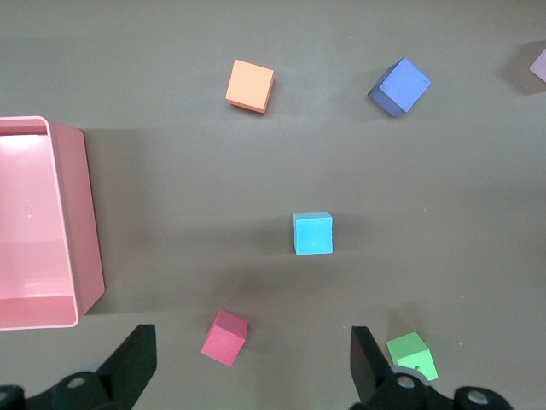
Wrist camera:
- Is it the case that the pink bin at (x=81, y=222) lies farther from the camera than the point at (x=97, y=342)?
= No.
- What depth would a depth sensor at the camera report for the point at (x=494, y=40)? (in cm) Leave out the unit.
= 54.8
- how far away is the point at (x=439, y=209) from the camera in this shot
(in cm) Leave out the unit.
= 59.4
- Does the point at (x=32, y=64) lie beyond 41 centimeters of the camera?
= Yes.
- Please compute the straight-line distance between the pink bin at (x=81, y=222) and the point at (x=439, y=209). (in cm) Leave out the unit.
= 61.5
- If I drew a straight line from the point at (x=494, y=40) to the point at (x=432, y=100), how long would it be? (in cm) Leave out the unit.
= 13.6
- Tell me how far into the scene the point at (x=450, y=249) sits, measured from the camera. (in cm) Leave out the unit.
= 60.7
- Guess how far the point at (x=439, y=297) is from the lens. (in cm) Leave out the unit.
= 62.2
